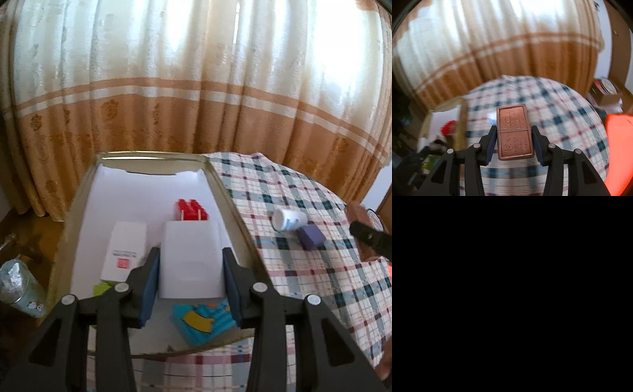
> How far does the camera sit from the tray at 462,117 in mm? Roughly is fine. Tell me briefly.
251 mm.
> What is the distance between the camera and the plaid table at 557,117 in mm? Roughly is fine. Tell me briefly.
Looks like 215 mm.
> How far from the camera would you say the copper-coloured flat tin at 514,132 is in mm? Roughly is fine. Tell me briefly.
Somewhere near 108 mm.
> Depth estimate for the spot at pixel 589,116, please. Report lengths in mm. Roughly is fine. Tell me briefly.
180 mm, roughly.
